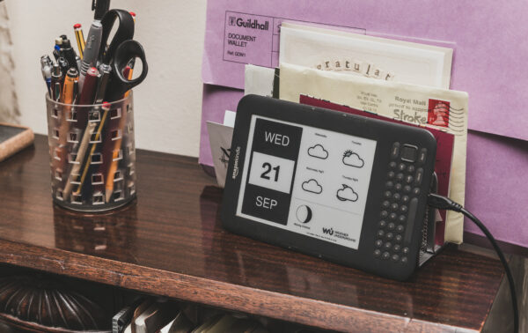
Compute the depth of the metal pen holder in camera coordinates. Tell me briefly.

35.4 inches from the camera.

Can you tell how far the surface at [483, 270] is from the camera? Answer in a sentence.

The depth is 33.0 inches.

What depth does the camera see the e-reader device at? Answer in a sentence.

Its depth is about 32.8 inches.

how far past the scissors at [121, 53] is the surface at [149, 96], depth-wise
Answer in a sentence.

Depth difference is 7.5 inches.

